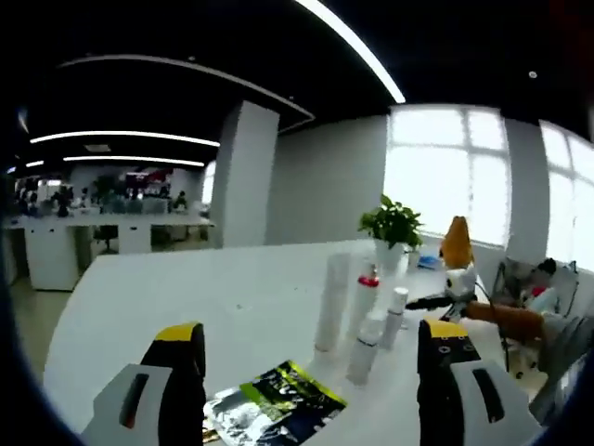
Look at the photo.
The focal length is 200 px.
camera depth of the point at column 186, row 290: 0.28 meters
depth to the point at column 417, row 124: 2.10 meters
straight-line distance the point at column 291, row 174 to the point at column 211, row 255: 3.32 meters
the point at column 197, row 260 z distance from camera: 0.45 meters
